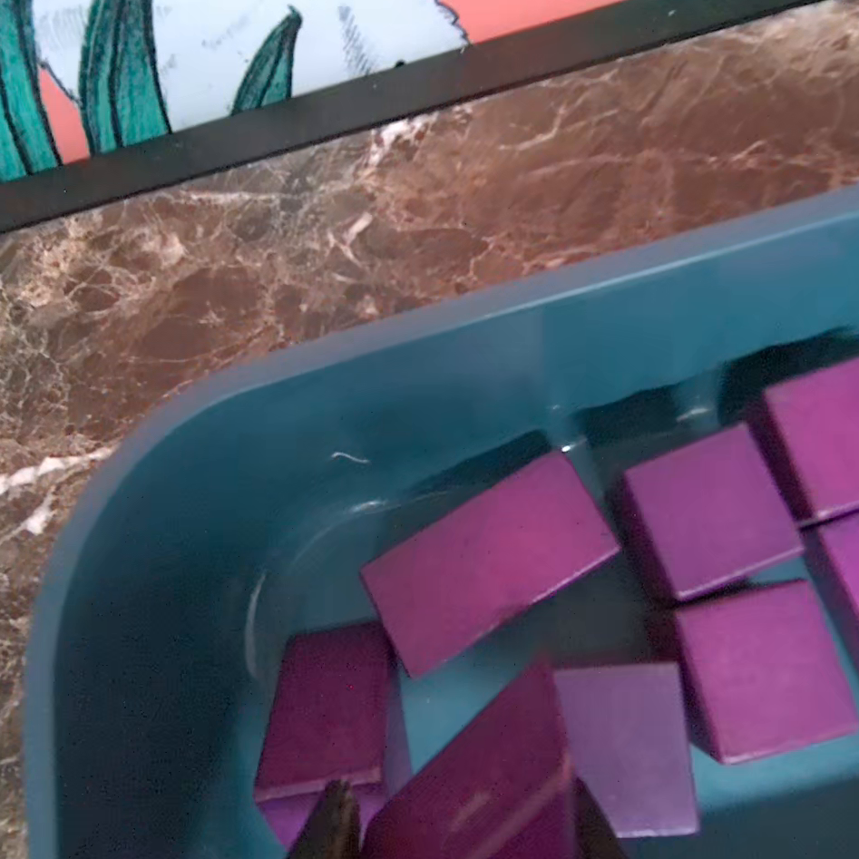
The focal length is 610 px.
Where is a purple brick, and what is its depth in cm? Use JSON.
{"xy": [527, 536], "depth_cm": 14.9}
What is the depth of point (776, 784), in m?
0.144
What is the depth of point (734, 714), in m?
0.122
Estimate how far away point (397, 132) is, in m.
0.197
